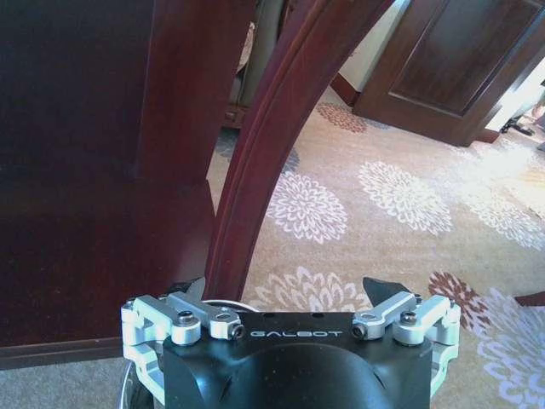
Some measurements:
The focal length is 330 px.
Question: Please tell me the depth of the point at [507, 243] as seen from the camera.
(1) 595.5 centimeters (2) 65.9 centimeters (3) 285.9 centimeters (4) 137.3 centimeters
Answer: (4)

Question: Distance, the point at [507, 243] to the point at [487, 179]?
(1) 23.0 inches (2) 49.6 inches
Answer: (1)

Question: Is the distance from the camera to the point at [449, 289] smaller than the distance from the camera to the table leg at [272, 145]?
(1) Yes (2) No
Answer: (2)

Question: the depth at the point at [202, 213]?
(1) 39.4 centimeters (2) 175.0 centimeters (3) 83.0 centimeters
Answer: (3)

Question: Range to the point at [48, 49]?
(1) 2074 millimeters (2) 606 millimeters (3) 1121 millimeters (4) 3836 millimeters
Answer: (2)

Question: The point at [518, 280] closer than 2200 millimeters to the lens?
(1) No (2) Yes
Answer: (2)

